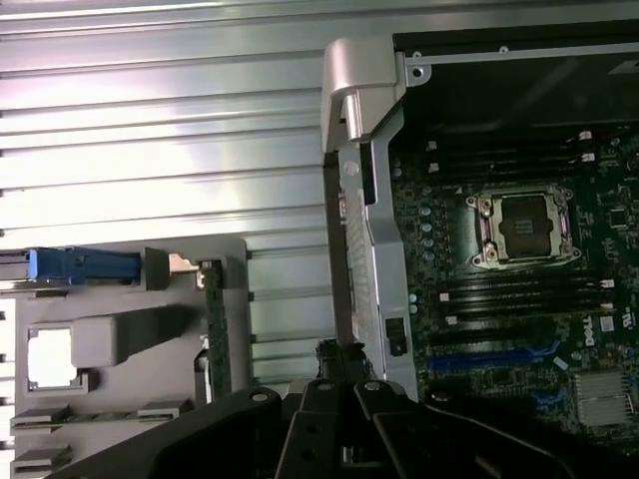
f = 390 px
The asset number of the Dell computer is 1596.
How far off is the spot at pixel (212, 319) from the surface at (143, 43)? ~299mm
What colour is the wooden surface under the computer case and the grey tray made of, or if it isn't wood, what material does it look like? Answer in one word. Metal
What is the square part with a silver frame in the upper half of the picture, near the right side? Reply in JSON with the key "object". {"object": "CPU socket"}
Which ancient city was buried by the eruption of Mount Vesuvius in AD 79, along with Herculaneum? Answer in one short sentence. Pompeii was buried by the eruption.
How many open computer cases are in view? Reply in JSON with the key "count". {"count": 1}
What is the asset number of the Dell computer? Asset number 1596.
